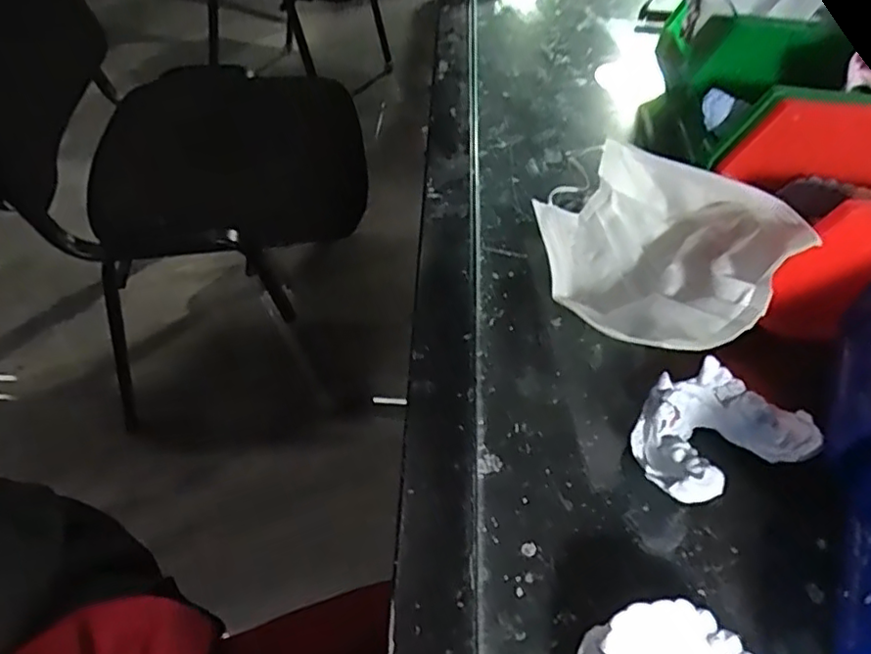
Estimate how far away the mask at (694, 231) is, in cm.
33.1
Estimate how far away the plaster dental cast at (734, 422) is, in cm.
27.7
